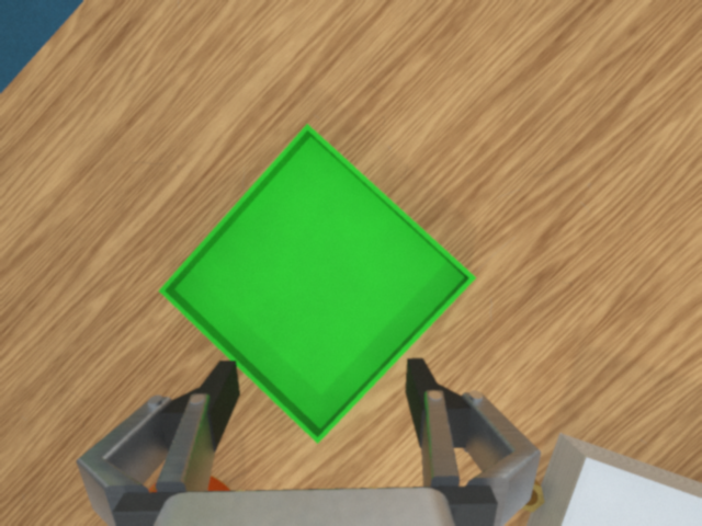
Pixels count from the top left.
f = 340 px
> How far back from the lens is the tray at (315,284)?
1) 0.166 m
2) 0.375 m
3) 0.250 m
3) 0.250 m
> Measure the tray at (315,284) to the point at (477,359), straight line.
1) 0.241 m
2) 0.446 m
3) 0.070 m
4) 0.130 m
4) 0.130 m
> What's the camera's distance to the point at (650,3)?
1) 0.123 m
2) 0.235 m
2) 0.235 m
